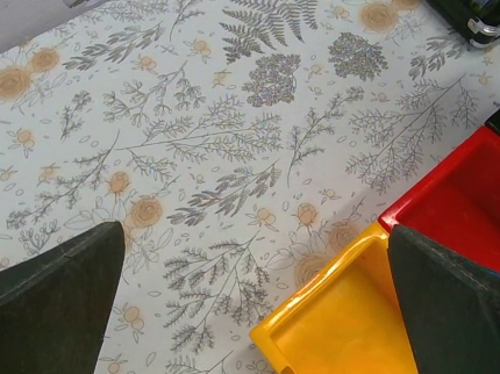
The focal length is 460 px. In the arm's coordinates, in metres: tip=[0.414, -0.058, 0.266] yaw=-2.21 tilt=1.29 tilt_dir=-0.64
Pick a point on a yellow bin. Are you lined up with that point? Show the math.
Yellow bin: pixel (335, 342)
Where the gripper would land, going straight down: (257, 323)
Error right in the picture ≈ 0.062 m
Error up in the picture ≈ -0.013 m
Picture right, in the arm's axes = (cos(yaw), sin(yaw)) = (cos(-2.21), sin(-2.21)) = (-0.597, -0.803)
Picture up, in the arm's axes = (-sin(yaw), cos(yaw)) = (0.803, -0.597)
Move = error right × picture right + error up × picture up = 0.062 × (-0.597, -0.803) + (-0.013) × (0.803, -0.597) = (-0.047, -0.042) m
Target = tip + move = (0.414, -0.058) + (-0.047, -0.042) = (0.367, -0.100) m
Distance to move = √((-0.047)² + (-0.042)²) = 0.063 m
Lined up (within 0.02 m)? 0.063 ≥ 0.02, so no
